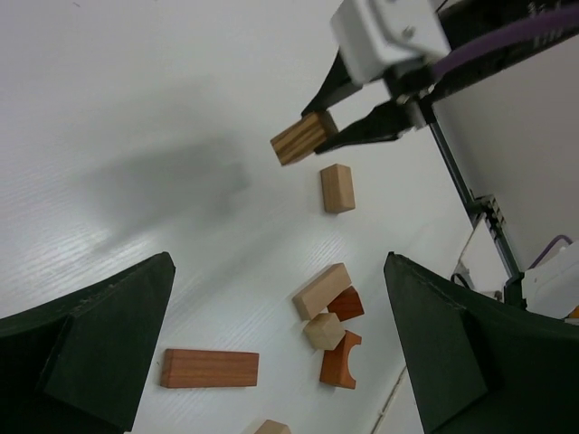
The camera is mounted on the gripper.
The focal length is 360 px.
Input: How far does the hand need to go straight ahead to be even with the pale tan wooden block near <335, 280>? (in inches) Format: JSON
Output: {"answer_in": 5.5}
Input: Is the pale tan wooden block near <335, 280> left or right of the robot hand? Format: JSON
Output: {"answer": "right"}
